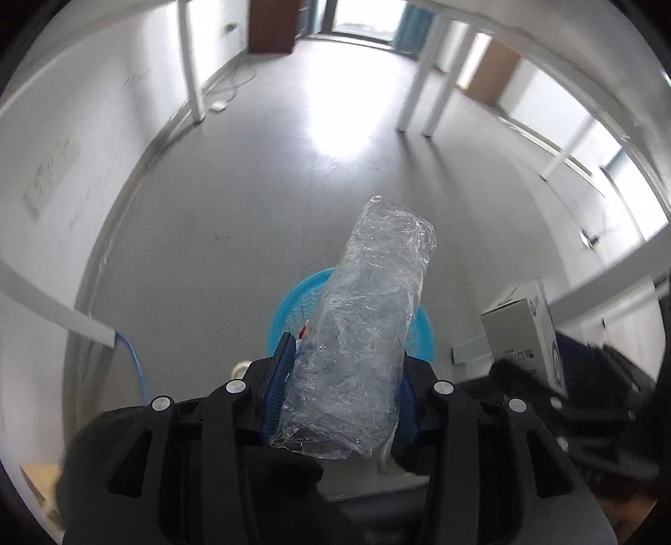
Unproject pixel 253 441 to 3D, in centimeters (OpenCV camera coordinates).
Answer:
(-2.6, 5.1, 6.5)

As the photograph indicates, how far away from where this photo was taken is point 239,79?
3.917ft

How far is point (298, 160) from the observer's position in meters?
0.884

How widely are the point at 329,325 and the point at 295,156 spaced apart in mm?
934

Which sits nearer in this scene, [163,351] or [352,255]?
[352,255]

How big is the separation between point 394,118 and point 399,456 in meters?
1.411

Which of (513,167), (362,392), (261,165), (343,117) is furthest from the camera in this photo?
(513,167)

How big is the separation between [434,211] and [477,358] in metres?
0.548

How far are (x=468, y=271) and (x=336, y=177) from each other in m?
0.562

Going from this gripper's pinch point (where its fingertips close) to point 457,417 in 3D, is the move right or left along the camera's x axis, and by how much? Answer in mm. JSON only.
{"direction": "right", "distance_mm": 36}

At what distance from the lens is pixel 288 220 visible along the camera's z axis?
757 mm

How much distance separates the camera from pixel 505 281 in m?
0.794

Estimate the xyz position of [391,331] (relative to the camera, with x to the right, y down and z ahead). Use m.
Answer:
(0.022, 0.023, 0.105)

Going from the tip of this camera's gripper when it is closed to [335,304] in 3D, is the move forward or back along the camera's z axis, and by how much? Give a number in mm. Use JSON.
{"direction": "back", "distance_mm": 21}

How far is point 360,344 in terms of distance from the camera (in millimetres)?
101

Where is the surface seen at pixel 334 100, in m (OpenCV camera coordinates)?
(-0.024, -0.954, 1.152)

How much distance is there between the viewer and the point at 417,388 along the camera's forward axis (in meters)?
0.081

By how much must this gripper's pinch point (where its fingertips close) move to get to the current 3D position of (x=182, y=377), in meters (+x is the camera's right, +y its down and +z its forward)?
(-0.382, 0.212, 0.380)

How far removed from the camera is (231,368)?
0.547 m

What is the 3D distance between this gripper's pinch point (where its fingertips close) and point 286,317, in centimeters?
25.3

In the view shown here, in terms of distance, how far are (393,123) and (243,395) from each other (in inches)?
54.00

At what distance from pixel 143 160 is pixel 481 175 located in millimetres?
1536

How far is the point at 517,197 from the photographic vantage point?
106.2 cm

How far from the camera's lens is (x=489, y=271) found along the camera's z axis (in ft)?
2.617

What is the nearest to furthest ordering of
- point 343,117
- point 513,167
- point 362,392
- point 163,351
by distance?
1. point 362,392
2. point 163,351
3. point 343,117
4. point 513,167

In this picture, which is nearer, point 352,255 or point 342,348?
point 342,348

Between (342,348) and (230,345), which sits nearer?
(342,348)
